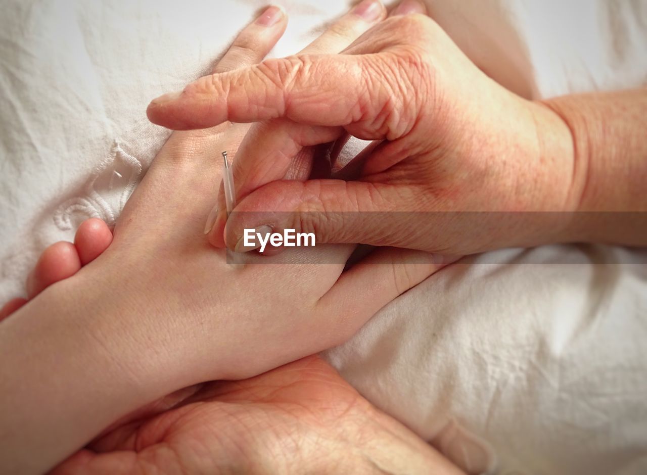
real length of the acupuncture needle seen at (230, 206) = 4.4 centimetres.
the acupuncture needle seen at (230, 206) distance from viewpoint = 27.6 centimetres.
